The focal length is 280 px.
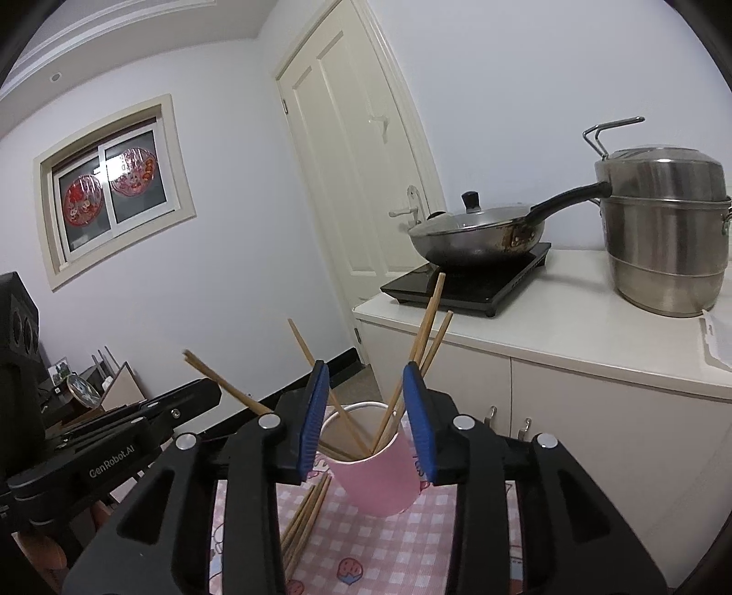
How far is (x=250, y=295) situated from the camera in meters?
1.528

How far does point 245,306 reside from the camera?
4.985 ft

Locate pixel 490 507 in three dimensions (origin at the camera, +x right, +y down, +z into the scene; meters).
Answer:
(0.029, 0.049, 0.048)

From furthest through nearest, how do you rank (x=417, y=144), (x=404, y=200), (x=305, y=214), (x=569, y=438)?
(x=305, y=214) → (x=404, y=200) → (x=417, y=144) → (x=569, y=438)

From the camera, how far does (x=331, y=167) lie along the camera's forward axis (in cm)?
132.7

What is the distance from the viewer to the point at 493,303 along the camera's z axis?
0.415 metres

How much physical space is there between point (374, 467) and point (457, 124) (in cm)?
89.2

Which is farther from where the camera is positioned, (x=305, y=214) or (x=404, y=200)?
(x=305, y=214)

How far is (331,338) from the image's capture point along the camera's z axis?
6.034 feet

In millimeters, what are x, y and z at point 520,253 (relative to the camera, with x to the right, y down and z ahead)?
(295, -85, 476)

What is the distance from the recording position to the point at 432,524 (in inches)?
8.19

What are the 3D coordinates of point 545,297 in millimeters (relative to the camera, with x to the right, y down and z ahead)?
(323, -3, 436)

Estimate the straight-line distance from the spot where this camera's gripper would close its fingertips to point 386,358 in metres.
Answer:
0.516

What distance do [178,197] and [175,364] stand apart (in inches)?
36.60

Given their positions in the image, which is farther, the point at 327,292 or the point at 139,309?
the point at 327,292

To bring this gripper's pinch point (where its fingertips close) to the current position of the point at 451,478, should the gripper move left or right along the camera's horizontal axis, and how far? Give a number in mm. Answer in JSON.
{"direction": "right", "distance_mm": 23}

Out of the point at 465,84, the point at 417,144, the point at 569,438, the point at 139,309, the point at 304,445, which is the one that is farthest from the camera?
the point at 139,309

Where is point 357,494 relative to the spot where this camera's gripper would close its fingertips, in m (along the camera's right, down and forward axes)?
(-0.009, 0.149, 0.093)

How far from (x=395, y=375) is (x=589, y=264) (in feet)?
1.712

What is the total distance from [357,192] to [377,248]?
0.284 metres

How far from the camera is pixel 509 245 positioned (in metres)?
0.453

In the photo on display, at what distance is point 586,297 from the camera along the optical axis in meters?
0.379

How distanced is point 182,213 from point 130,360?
0.875 m

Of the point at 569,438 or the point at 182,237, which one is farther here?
the point at 182,237

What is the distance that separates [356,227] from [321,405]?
4.394ft

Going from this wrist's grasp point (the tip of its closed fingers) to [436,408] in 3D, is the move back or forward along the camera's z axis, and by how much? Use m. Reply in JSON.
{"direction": "back", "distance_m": 0.037}

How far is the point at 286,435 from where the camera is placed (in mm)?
78
